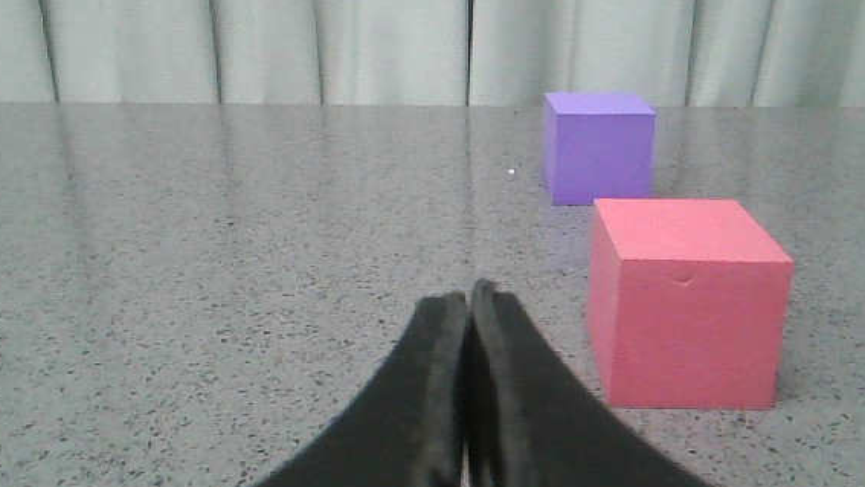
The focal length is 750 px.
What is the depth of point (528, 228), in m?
0.43
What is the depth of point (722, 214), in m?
0.29
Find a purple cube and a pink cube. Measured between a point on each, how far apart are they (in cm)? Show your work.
Purple cube: at (598, 135), depth ≈ 45.6 cm
Pink cube: at (690, 280), depth ≈ 25.8 cm
Difference in the image plane ≈ 5.9 cm
Depth difference = 45.6 - 25.8 = 19.8 cm
Total distance = √(difference in the image plane² + depth difference²) = √(5.9² + 19.8²) = 20.7 cm
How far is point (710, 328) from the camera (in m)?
0.26
